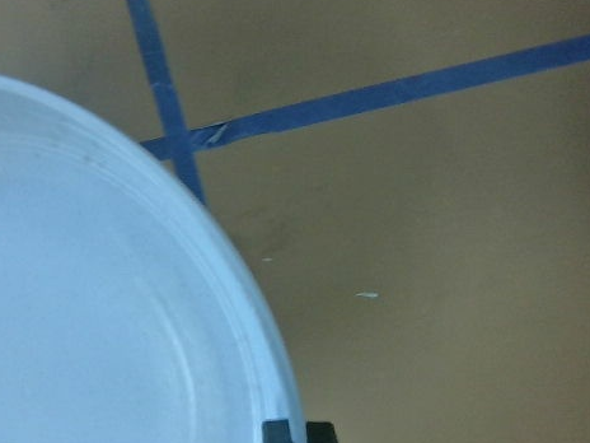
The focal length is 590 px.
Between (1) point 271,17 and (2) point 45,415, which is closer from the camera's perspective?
(2) point 45,415

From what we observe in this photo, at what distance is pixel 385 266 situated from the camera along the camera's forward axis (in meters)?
0.261

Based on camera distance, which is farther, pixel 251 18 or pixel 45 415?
pixel 251 18

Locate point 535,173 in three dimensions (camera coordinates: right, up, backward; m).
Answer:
(0.101, 0.020, -0.254)

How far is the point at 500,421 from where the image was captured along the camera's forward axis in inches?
10.68

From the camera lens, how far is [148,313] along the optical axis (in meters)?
0.183

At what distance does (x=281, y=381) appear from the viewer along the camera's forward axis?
0.161 m

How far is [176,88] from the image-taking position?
25.1cm

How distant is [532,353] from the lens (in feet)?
0.872

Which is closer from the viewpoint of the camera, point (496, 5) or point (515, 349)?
point (496, 5)

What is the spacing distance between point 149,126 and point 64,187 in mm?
81

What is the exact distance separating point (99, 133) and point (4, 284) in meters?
0.061

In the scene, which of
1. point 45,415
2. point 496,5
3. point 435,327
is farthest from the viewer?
point 435,327

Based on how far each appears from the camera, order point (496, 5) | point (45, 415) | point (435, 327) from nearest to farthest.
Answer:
1. point (45, 415)
2. point (496, 5)
3. point (435, 327)

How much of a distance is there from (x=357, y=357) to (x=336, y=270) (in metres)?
0.042

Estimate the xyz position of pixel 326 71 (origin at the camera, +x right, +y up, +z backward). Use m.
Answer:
(0.013, 0.062, -0.249)

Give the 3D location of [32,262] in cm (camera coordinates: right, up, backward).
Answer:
(-8.5, -1.3, -18.4)

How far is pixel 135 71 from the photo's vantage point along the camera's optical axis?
251mm

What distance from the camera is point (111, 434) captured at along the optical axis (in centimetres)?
18.8

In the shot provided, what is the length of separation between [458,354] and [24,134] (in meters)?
0.200

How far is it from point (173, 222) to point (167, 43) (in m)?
0.107

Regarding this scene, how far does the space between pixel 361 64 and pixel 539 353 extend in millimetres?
149

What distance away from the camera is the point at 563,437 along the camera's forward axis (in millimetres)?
272
